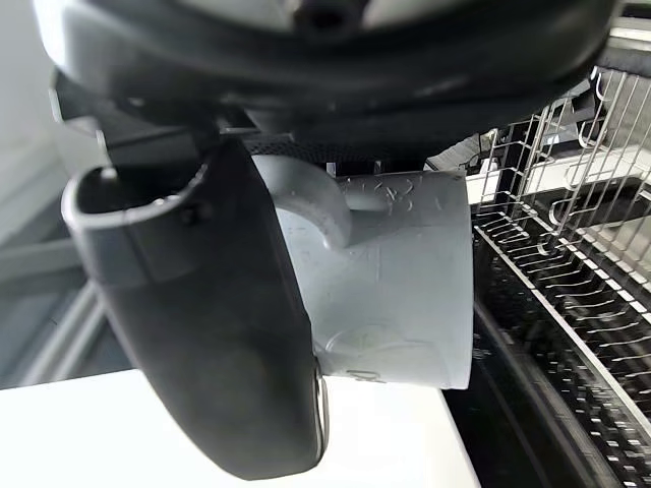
depth of the surface at (205, 402) -> 2.5 inches
What's the camera's distance to the surface at (188, 416)? -> 2.5 inches
What's the camera's distance to the surface at (296, 373)? -> 2.7 inches
Please estimate how far the surface at (218, 434) lies from the surface at (296, 373). -> 0.8 inches
Using depth, how far is the surface at (188, 416) from the surface at (534, 416)? -> 15.6 inches
What's the camera-distance offset of the surface at (564, 471) beyond the surface at (218, 434)? -> 8.8 inches
If you stretched a string from the surface at (564, 471) straight to the surface at (538, 143), how long would it be? -> 17.3 inches
